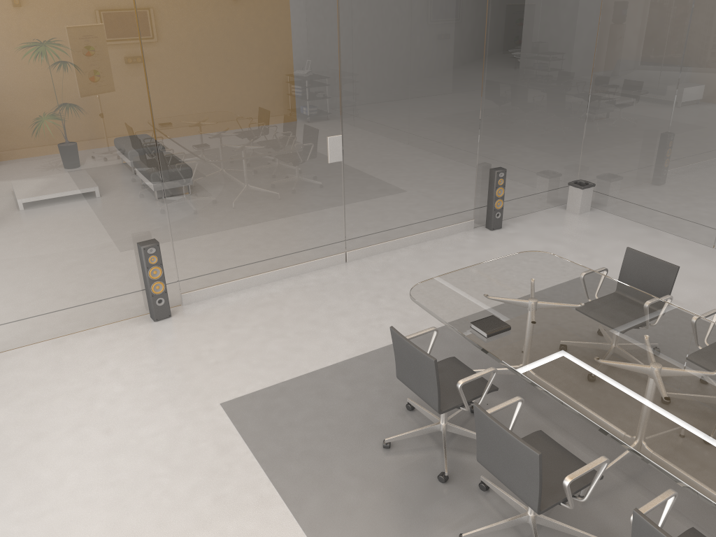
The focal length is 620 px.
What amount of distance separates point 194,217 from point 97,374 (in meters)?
1.53

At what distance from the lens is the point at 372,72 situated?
578cm

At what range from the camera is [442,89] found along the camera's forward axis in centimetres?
626

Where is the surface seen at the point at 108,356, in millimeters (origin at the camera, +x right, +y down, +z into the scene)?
(-1959, 693, 4859)

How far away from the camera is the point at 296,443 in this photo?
390 cm

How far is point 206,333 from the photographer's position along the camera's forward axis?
516cm

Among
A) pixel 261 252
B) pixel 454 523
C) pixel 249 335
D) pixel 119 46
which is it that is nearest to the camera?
pixel 454 523

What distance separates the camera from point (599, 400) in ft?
10.1

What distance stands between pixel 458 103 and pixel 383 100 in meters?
0.93

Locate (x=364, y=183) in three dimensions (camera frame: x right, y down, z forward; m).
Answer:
(0.07, -0.85, 6.17)

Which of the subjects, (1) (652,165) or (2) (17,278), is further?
(1) (652,165)

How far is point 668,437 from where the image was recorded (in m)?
2.83

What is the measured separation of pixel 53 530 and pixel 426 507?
201cm

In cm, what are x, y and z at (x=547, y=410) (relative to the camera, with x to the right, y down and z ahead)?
(127, 95, 416)

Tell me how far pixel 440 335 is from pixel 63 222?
3.11 meters

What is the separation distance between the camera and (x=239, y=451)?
12.6 feet

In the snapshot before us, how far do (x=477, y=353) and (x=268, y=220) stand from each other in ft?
7.51

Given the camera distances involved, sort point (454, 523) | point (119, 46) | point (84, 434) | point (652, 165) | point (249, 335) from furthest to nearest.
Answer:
point (652, 165)
point (249, 335)
point (119, 46)
point (84, 434)
point (454, 523)

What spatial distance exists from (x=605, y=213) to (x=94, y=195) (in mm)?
5758

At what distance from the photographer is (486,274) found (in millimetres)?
4414

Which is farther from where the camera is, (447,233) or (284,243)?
(447,233)

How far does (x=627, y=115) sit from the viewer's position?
23.2ft

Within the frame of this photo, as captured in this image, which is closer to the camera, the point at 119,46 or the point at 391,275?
the point at 119,46
